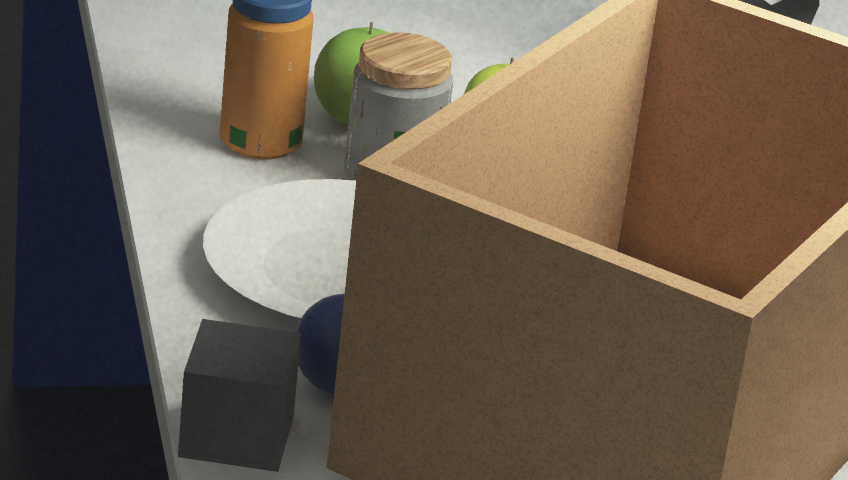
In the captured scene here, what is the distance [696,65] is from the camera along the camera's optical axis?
1.832m

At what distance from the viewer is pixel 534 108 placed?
170.9 centimetres

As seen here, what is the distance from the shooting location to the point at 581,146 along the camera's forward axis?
1.800 meters

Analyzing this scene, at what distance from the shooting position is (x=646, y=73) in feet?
6.091

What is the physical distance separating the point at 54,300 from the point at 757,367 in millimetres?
1605

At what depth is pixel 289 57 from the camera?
6.421ft

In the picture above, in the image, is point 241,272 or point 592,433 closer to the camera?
point 592,433

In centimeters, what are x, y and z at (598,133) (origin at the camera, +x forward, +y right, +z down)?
(181.9, 12.1, -7.4)

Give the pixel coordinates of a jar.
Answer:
(394, 91)

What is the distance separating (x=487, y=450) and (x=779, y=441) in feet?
0.575

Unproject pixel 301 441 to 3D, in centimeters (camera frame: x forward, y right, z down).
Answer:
(168.0, -7.9, 12.9)

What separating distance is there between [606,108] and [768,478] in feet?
1.128

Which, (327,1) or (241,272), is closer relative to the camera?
(241,272)

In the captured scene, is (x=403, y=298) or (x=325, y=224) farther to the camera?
(x=325, y=224)

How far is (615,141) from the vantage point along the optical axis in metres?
1.851

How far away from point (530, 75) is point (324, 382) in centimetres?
24.0

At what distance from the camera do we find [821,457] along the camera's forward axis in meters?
1.666

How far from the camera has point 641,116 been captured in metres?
1.873
